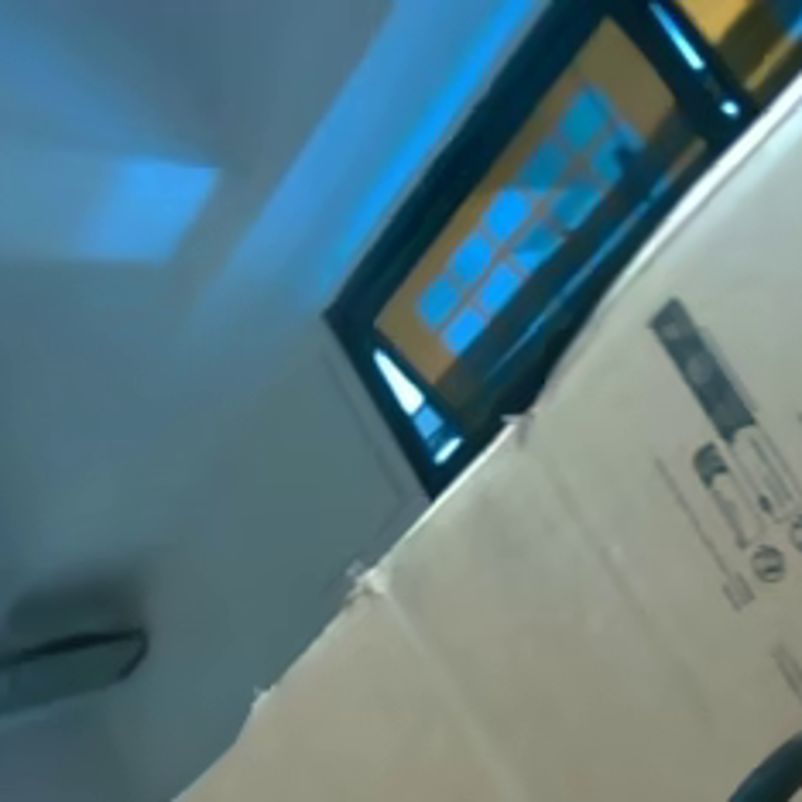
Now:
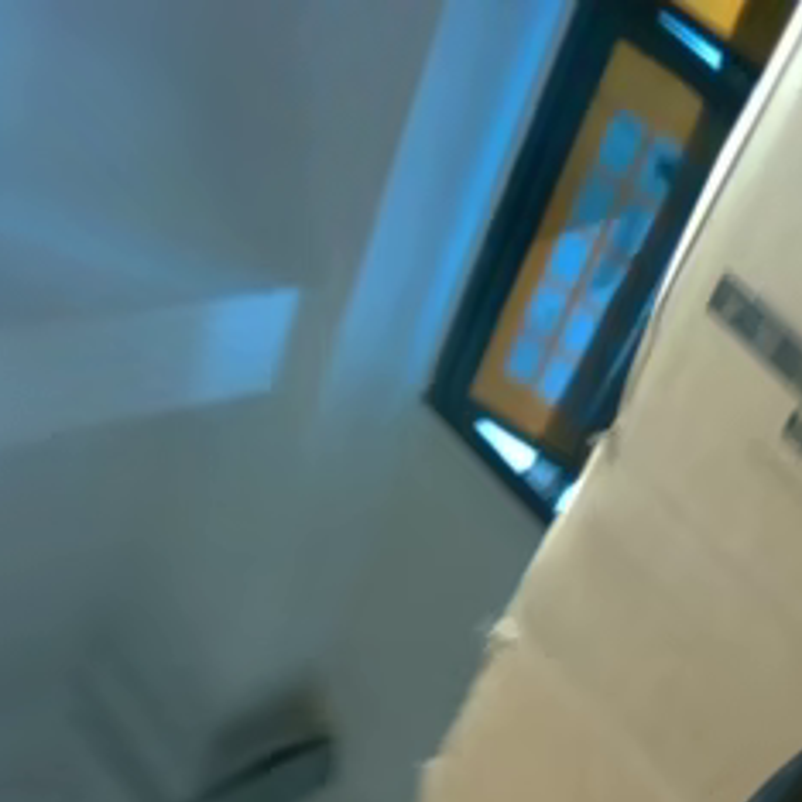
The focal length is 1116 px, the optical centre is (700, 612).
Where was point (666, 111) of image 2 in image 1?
[637, 99]
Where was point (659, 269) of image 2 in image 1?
[596, 256]
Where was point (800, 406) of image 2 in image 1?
[715, 439]
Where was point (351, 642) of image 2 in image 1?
[189, 542]
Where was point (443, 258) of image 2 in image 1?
[380, 181]
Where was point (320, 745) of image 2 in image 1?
[130, 639]
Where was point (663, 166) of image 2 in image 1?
[621, 151]
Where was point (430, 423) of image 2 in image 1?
[325, 341]
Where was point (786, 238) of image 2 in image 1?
[741, 280]
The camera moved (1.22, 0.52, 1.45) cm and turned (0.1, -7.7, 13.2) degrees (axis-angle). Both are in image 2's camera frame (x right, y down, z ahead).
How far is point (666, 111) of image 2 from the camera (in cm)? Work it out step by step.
Match in image 1: (637, 99)
Lens distortion: small
Corrected for the turn = (637, 99) rotated by (-0.1, 7.7, -13.2) degrees = (671, 115)
Parallax in x = 671 - 666 = 5 px, too small to triangulate
Depth ≈ 284.8 cm
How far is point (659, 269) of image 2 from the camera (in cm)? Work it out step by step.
Match in image 1: (596, 256)
Lens distortion: small
Corrected for the turn = (596, 256) rotated by (-0.1, 7.7, -13.2) degrees = (667, 277)
Parallax in x = 667 - 659 = 8 px, too small to triangulate
Depth ≈ 303.9 cm
